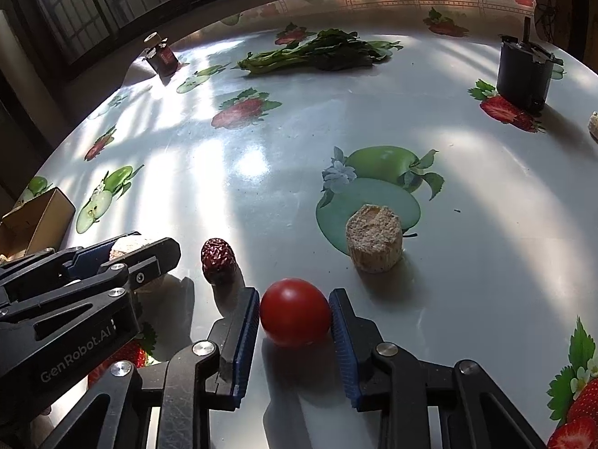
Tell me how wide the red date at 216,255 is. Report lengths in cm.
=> 1.8 cm
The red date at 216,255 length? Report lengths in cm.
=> 2.6 cm
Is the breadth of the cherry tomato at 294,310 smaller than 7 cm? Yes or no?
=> yes
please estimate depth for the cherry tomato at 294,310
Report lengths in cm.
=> 10.5 cm
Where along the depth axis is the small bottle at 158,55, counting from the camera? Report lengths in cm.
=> 45.7 cm
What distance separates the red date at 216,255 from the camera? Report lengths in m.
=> 0.141 m
